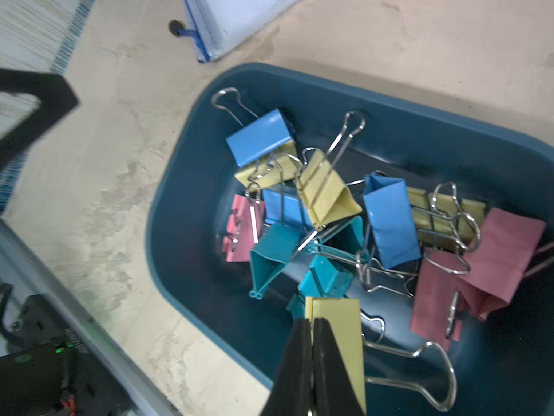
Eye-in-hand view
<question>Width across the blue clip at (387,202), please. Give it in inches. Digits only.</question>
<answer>1.0</answer>
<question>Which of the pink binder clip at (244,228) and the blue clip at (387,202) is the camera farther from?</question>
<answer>pink binder clip</answer>
